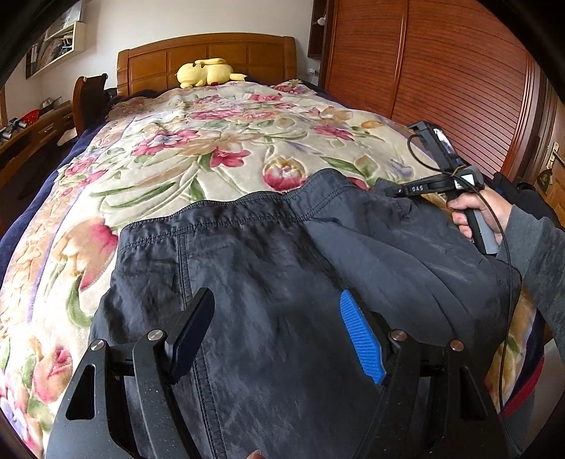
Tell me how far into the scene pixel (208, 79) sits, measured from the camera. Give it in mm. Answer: about 1089 millimetres
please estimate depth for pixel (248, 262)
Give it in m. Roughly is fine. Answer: about 0.20 metres
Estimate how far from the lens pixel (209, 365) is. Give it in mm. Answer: about 127 millimetres
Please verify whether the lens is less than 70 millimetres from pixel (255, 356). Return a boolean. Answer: false
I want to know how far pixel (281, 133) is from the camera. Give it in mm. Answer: about 553 millimetres
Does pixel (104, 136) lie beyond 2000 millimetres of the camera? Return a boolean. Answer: false
